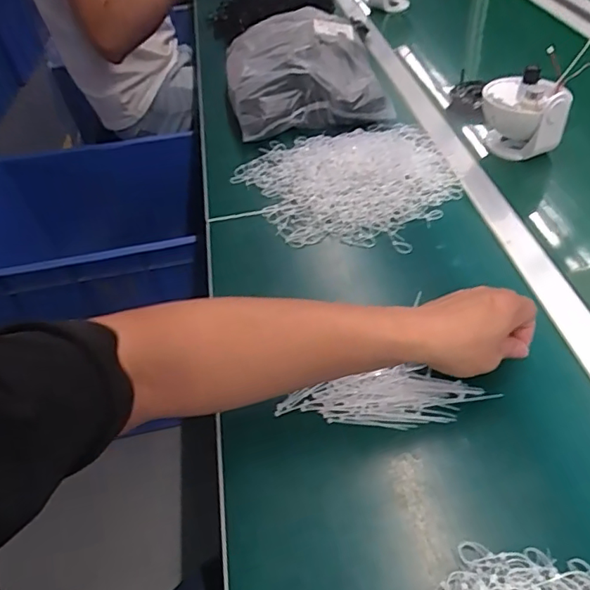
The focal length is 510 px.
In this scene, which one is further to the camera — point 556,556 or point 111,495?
point 111,495

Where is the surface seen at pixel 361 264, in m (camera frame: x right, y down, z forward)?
(0.079, -0.035, 0.601)

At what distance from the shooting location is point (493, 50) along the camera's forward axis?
1.50 m

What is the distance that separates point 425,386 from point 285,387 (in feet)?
0.45

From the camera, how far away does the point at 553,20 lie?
1460 mm

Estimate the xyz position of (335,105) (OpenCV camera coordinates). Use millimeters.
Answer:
(64, -290, 799)

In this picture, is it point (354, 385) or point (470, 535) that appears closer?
point (470, 535)

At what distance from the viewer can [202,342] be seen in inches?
14.83

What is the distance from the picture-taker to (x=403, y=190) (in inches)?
26.36

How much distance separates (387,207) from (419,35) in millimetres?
926

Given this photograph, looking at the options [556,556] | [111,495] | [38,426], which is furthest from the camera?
[111,495]

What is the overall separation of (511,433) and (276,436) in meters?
0.20

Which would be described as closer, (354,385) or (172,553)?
(354,385)

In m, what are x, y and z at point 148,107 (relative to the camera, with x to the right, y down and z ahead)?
(-0.345, -0.447, 1.284)

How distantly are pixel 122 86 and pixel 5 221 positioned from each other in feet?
1.51

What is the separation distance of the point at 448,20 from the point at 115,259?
109.6 centimetres

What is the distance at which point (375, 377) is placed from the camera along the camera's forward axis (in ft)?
1.55

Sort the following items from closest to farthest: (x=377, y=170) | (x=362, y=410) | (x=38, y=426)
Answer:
(x=38, y=426)
(x=362, y=410)
(x=377, y=170)

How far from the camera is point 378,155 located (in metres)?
0.71

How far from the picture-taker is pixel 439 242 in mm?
605

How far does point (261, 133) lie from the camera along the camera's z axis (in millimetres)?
787

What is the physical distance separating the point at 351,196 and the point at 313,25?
0.40m

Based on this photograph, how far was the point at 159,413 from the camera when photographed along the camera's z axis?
1.277 feet
